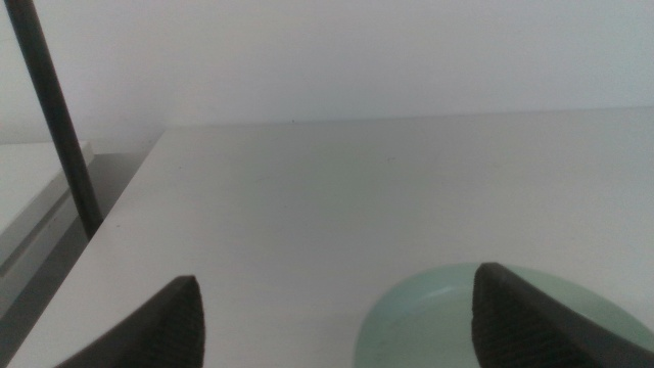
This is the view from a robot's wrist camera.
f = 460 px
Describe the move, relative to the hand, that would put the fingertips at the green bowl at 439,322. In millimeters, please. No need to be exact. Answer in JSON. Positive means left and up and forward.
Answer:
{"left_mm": -73, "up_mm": -128, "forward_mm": 161}
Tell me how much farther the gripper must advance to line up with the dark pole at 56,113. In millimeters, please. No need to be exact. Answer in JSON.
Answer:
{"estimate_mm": 272}
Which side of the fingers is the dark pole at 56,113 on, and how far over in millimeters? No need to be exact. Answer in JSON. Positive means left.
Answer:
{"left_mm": 222}
